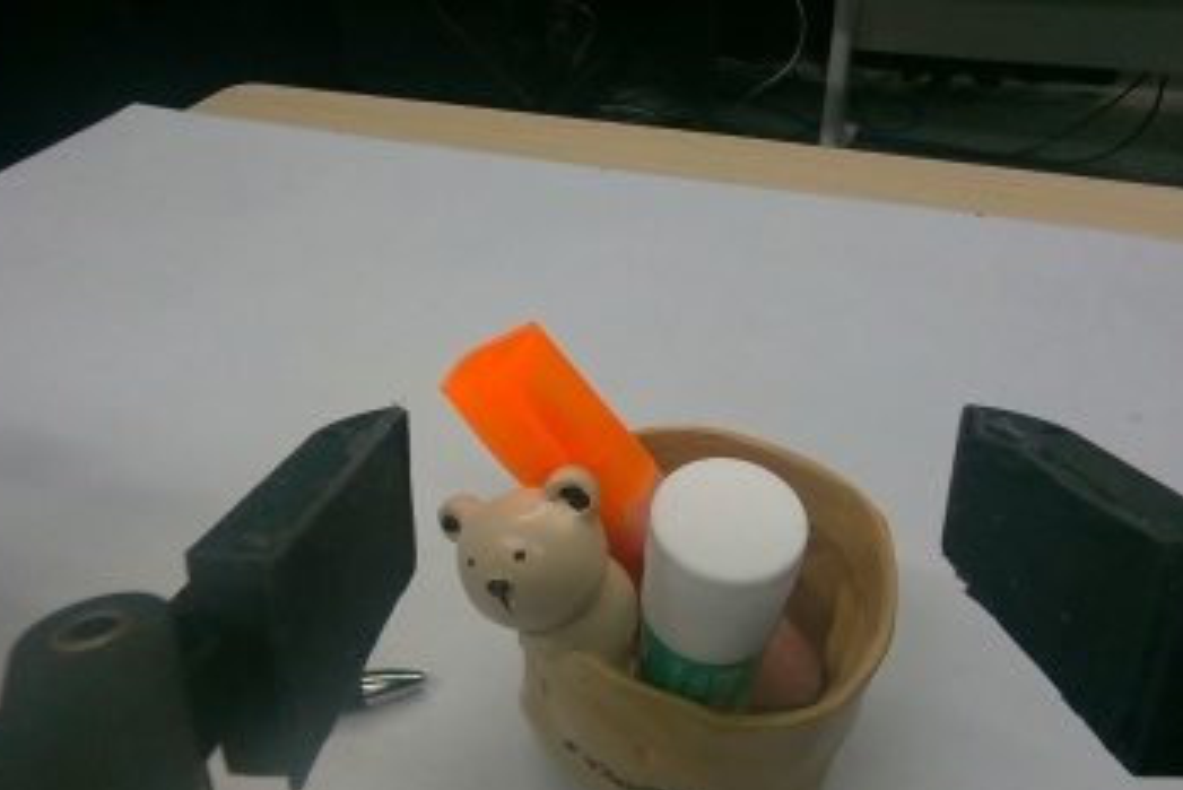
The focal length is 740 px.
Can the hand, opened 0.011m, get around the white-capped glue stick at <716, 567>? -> No
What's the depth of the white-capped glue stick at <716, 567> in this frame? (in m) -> 0.112
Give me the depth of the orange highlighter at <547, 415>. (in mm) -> 135
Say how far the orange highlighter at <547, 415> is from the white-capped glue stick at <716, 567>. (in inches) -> 1.7
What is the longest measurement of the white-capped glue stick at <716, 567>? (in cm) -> 4.4
